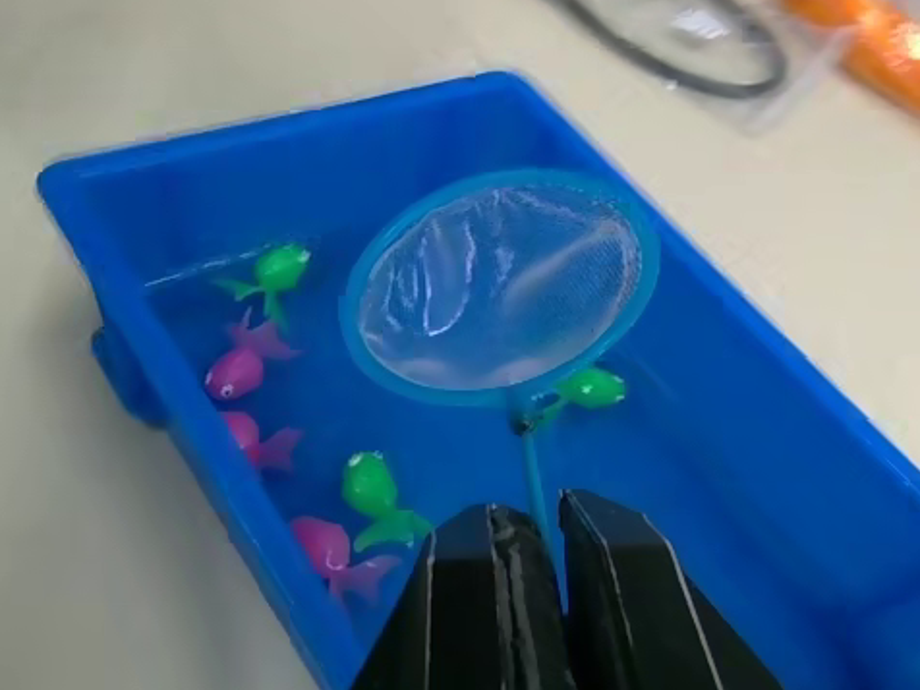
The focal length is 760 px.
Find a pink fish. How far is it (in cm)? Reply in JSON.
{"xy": [327, 546], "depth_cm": 23.9}
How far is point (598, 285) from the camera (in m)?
0.18
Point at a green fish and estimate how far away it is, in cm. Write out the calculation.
Location: (370, 489)
Opposite edges: (344, 469), (395, 541)
Size in pixels = sqrt((395 - 344)^2 + (541 - 469)^2) = 88 px
Physical size: about 2.9 cm
Depth = focal length * physical size / size in pixels = 760 * 2.9 / 88 = 25.0 cm
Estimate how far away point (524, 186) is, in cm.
20.2
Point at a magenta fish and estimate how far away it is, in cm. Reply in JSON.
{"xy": [275, 459], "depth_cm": 25.8}
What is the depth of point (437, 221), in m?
0.19
